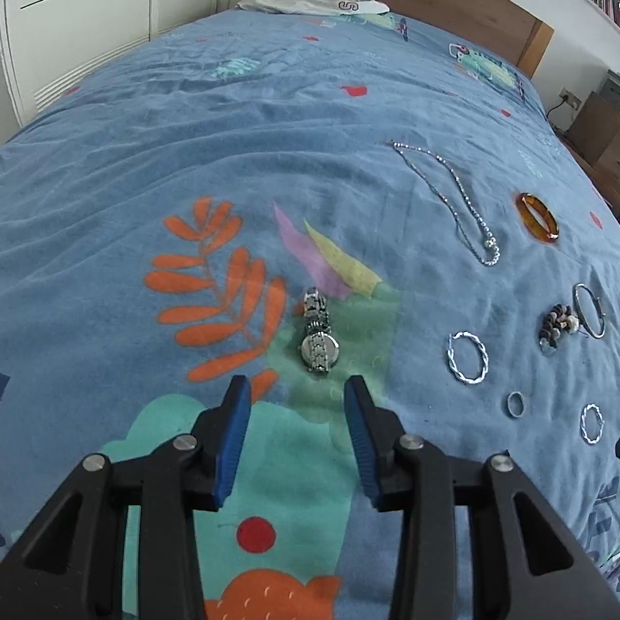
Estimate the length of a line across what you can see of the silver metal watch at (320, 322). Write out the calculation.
Real size ≈ 4.9 cm
Endpoints: (317, 372), (323, 295)
Size in the image = √((323 − 317)² + (372 − 295)²) = 77 px
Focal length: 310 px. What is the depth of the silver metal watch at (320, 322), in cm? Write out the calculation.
Distance = focal length × real size / size in the image = 310 × 4.9 / 77 = 19.7 cm
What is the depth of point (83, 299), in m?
0.169
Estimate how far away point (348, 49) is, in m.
0.534
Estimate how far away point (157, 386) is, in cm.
15.7
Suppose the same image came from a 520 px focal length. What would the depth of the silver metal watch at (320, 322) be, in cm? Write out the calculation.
Distance = focal length × real size / size in the image = 520 × 4.9 / 77 = 33.1 cm
